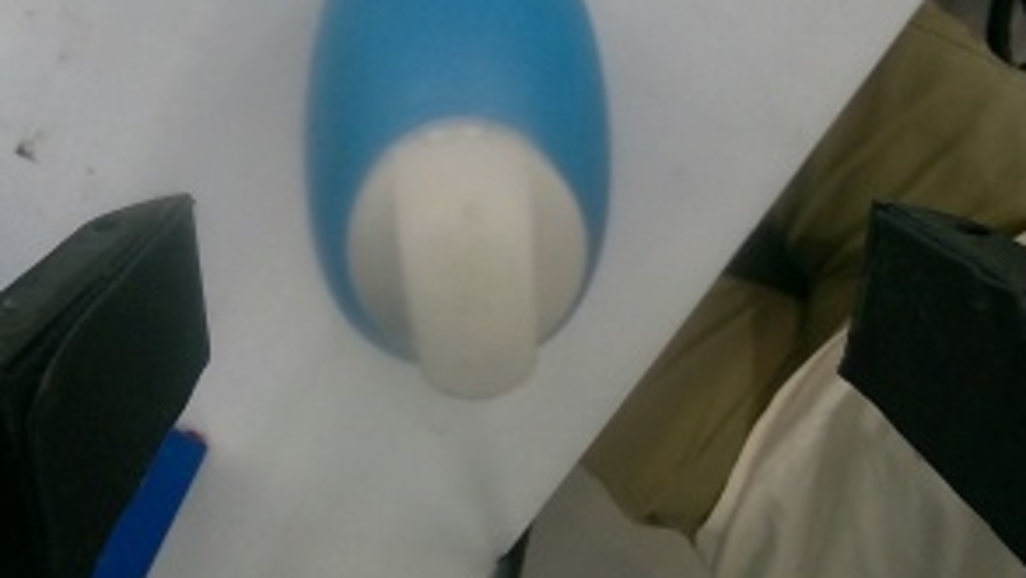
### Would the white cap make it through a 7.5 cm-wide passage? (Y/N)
Y.

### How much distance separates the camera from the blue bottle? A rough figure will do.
10 cm.

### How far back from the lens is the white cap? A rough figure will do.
9 cm.

